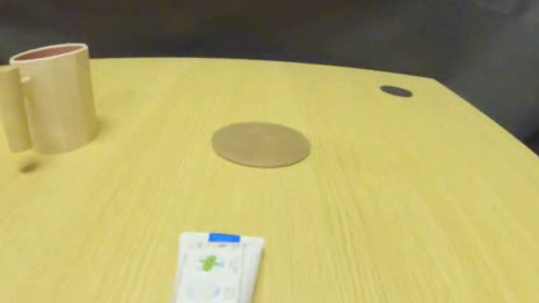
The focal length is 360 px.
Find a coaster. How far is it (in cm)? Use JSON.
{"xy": [257, 144], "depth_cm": 32.9}
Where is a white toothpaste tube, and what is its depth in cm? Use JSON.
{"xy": [217, 264], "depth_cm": 18.0}
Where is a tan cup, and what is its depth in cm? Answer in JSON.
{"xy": [45, 82], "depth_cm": 26.7}
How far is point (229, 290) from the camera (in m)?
0.166
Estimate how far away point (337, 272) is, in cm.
19.6
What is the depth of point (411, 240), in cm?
21.8
